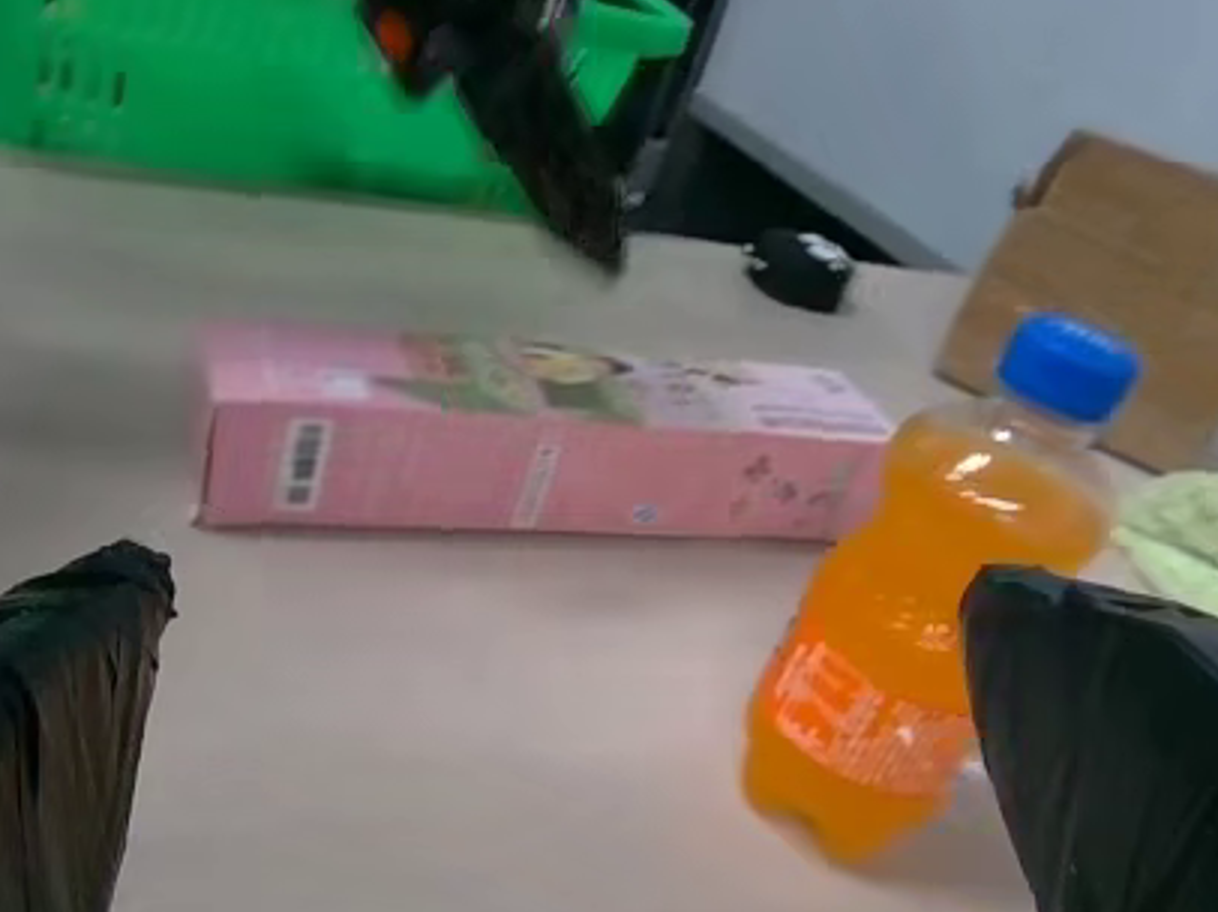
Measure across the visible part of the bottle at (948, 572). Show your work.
Physical span ≈ 14.6 cm
Endpoints: (800, 818), (1095, 330)
Span in the image = √((1095 - 800)² + (818 - 330)²) = 570 px
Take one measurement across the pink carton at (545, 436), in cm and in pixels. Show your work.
Physical span ≈ 6.9 cm
Endpoints: (543, 530), (547, 344)
Span in the image = √((547 - 543)² + (530 - 344)²) = 186 px
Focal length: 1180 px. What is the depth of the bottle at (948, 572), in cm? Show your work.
Distance from the camera = focal length × physical span / span in the image = 1180 × 14.6 / 570 = 30.2 cm
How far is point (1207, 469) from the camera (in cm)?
60.6
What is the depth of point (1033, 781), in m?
0.088
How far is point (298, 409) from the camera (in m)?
0.376
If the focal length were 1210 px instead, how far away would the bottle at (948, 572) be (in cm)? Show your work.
Distance from the camera = focal length × physical span / span in the image = 1210 × 14.6 / 570 = 31.0 cm
